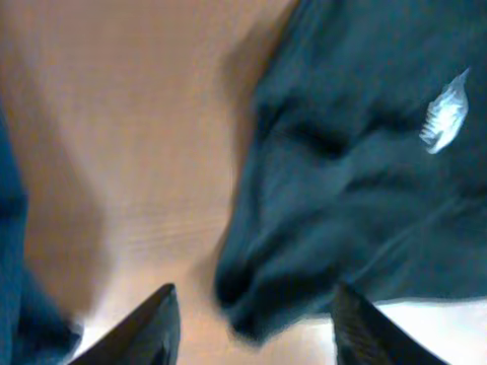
Q: Based on the image, should the gripper go left or right to approach the dark fabric seen at [450, 224]?
A: right
Q: Would the fingertips move past the dark fabric seen at [450, 224] with the gripper advancing 7 centimetres?
A: nope
